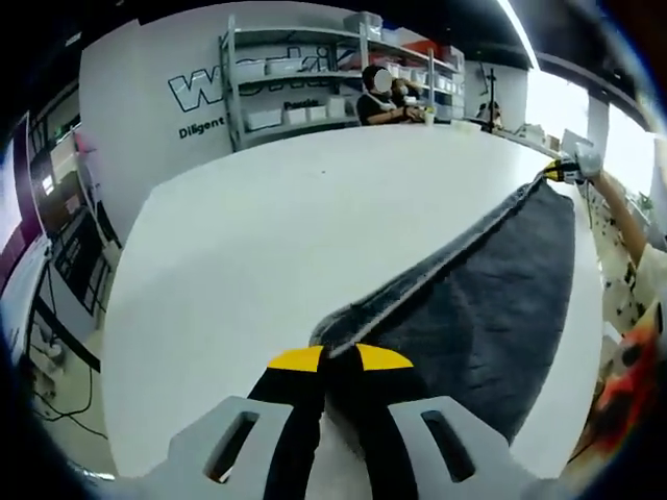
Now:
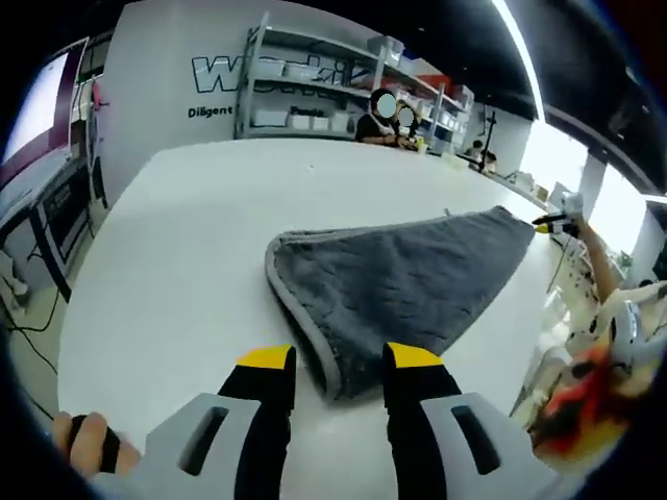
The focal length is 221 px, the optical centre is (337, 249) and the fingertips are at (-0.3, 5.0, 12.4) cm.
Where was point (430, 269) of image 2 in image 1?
[505, 309]
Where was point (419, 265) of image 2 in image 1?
[492, 308]
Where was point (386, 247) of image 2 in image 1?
[455, 296]
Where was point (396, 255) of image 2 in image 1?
[467, 305]
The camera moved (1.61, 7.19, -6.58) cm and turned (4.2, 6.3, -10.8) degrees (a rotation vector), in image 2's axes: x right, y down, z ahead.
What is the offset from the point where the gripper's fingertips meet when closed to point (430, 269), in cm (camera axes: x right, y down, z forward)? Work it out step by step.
Match in image 1: (505, 309)
Lens distortion: too large to triangulate
Depth by eye ≈ 22.8 cm
Right of the camera ≈ 10.3 cm
Down from the camera ≈ 2.1 cm
Offset = (right, down, depth) − fingertips = (10.3, 2.1, 22.8) − (-0.3, 5.0, 12.4) = (10.6, -2.9, 10.4) cm
Between the fingers? no
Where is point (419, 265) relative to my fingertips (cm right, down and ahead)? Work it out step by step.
Match in image 1: (492, 308)
Lens distortion: too large to triangulate
Depth by eye ≈ 23.0 cm
Right of the camera ≈ 9.0 cm
Down from the camera ≈ 1.7 cm
Offset = (right, down, depth) − fingertips = (9.0, 1.7, 23.0) − (-0.3, 5.0, 12.4) = (9.3, -3.3, 10.6) cm
Between the fingers? no
